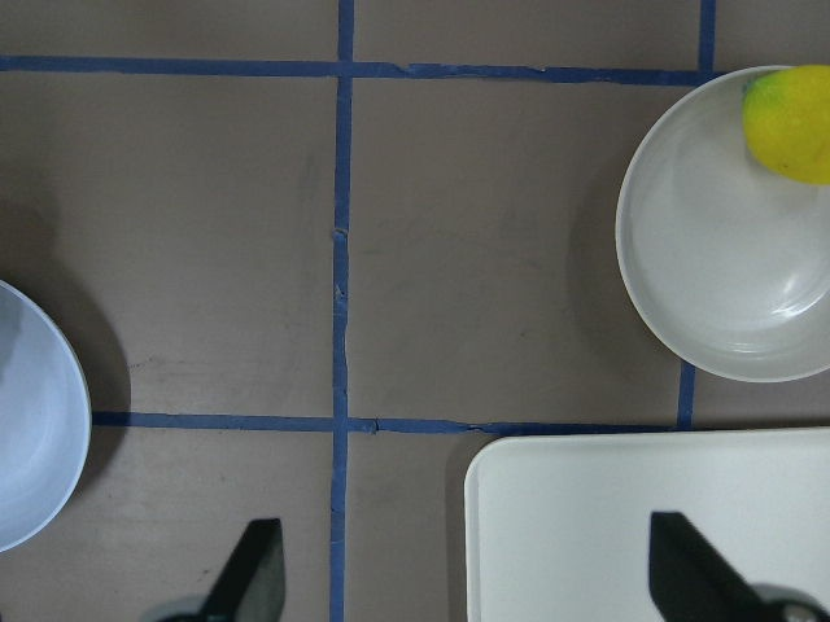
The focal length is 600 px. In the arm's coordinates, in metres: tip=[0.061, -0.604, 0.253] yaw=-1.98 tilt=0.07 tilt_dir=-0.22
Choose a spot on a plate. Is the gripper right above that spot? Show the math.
Plate: at (724, 239)
Spot straight below the gripper: (441, 384)
Error right in the picture: about 0.192 m
Error up in the picture: about 0.098 m
Picture right, in the arm's axes = (cos(yaw), sin(yaw)) = (cos(-1.98), sin(-1.98)) = (-0.398, -0.917)
Picture up, in the arm's axes = (-sin(yaw), cos(yaw)) = (0.917, -0.398)
Move = error right * picture right + error up * picture up = 0.192 * (-0.398, -0.917) + 0.098 * (0.917, -0.398) = (0.013, -0.215) m
Goal = tip + move = (0.061, -0.604) + (0.013, -0.215) = (0.074, -0.819) m
Length of the move = sqrt(0.013^2 + (-0.215)^2) = 0.215 m
Lined up (within 0.02 m)? 0.215 >= 0.02, so no
